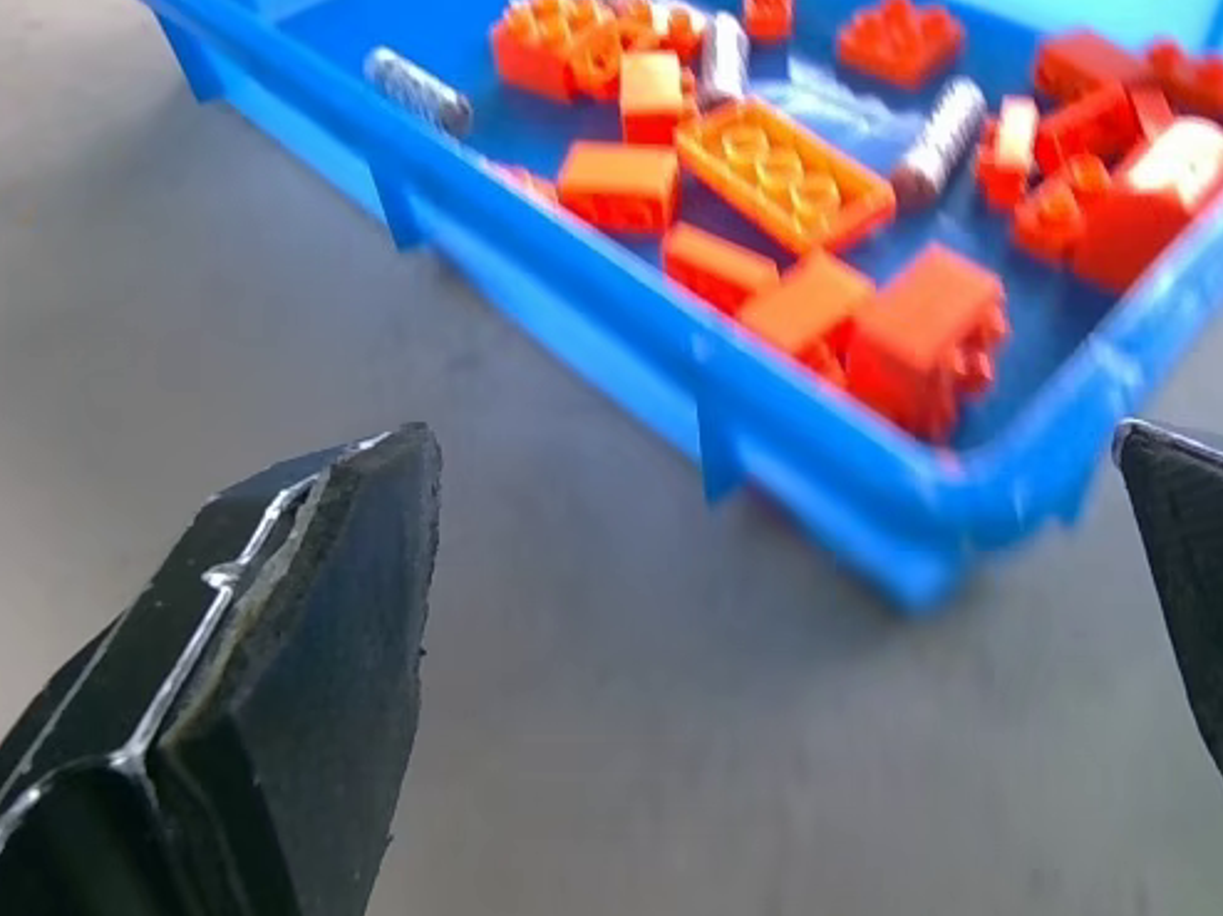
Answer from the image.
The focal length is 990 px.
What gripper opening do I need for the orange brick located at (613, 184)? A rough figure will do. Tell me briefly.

The orange brick located at (613, 184) measures 3 cm across.

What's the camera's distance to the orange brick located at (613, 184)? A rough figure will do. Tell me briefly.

The depth of the orange brick located at (613, 184) is 26 cm.

